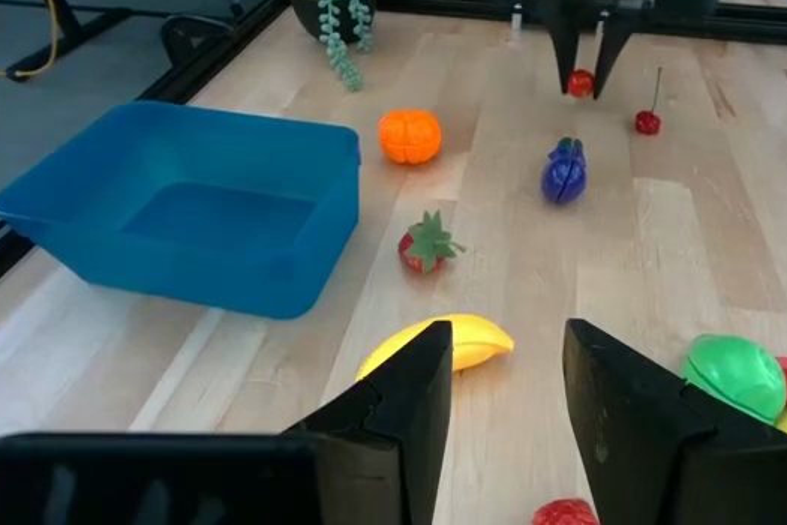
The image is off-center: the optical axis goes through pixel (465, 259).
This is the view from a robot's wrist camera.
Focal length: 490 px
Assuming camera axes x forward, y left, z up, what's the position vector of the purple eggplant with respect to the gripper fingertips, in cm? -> [25.4, -6.3, 8.5]
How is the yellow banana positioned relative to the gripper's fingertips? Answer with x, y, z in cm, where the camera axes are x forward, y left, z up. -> [15.2, 0.6, -2.3]
